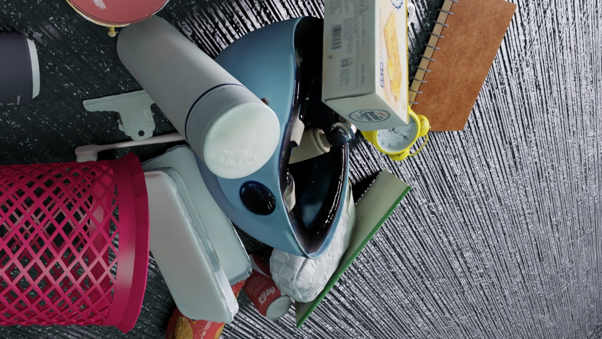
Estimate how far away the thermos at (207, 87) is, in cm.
46.3
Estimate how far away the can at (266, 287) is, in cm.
76.6
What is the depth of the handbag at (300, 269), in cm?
72.7
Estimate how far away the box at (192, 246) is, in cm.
63.7
